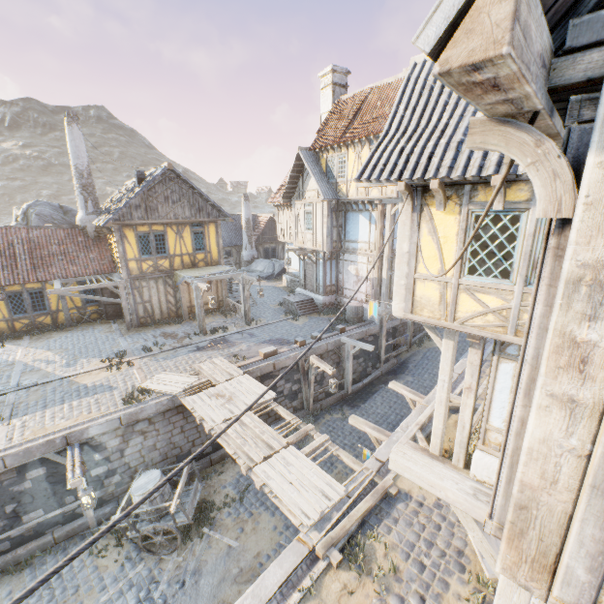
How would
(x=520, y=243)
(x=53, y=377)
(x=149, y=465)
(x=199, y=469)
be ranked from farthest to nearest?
(x=53, y=377), (x=199, y=469), (x=149, y=465), (x=520, y=243)

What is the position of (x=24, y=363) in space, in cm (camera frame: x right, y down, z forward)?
(-1255, 278, 1412)

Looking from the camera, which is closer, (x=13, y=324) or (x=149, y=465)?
(x=149, y=465)

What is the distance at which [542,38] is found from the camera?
1.26 meters

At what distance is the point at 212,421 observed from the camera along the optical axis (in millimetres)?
9534

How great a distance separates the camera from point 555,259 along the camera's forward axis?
1775 millimetres

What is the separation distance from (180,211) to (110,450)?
41.6 feet

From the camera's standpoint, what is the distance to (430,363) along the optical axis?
61.0 ft

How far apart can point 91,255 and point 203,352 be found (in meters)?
10.7

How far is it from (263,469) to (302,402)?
7.49 meters

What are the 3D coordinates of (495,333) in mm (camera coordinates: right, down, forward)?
(3724, 606, 5944)

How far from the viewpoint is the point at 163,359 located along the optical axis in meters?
14.2

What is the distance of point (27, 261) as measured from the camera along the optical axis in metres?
17.2

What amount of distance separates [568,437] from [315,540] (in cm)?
604

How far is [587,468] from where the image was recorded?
1.68 m

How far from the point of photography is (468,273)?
6.07 meters

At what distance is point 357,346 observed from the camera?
15286 millimetres

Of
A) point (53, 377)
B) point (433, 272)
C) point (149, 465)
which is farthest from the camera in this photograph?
point (53, 377)

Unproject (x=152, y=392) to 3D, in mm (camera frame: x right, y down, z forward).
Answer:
(-5497, 3331, 11436)

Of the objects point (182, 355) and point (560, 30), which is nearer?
point (560, 30)

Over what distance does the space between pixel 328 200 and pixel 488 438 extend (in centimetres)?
1430

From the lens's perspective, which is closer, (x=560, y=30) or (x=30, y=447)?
(x=560, y=30)

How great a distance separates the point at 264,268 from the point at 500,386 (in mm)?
26326
